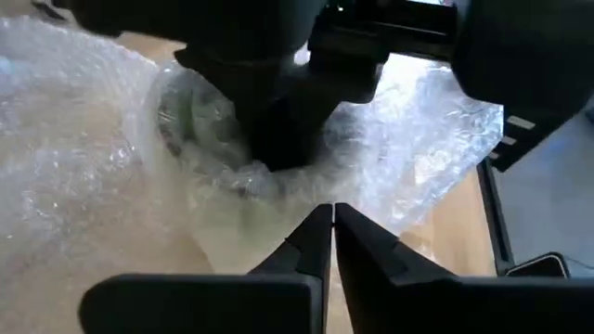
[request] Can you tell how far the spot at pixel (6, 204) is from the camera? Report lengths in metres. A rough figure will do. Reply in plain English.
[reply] Maybe 0.19 meters.
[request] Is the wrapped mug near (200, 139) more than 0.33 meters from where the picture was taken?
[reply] No.
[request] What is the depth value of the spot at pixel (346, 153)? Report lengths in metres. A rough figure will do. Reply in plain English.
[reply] 0.15 meters, roughly.
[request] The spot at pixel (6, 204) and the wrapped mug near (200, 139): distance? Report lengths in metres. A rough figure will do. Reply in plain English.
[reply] Roughly 0.15 meters in a straight line.
